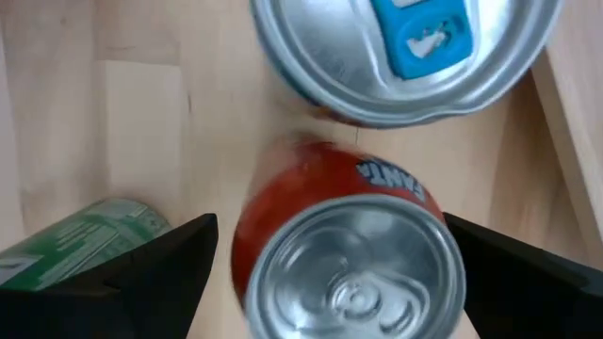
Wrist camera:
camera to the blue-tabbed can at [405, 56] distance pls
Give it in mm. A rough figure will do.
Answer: Maybe 71 mm.
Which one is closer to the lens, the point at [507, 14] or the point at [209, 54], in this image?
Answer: The point at [507, 14], I think.
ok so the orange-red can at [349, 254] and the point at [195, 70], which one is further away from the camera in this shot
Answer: The point at [195, 70], by depth.
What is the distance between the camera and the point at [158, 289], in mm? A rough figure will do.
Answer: Depth: 71 mm.
